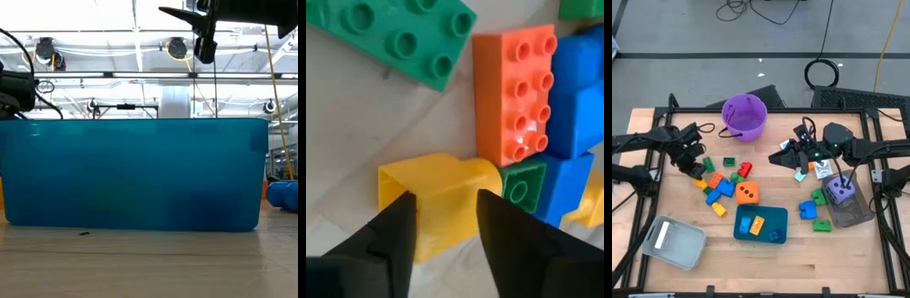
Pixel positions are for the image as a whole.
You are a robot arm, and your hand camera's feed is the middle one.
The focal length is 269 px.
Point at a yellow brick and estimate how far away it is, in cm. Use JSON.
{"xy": [430, 195], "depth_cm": 9.6}
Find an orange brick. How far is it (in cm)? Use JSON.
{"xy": [516, 91], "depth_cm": 11.6}
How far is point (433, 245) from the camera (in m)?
0.103
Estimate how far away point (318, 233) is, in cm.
11.9
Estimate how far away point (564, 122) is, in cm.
13.6
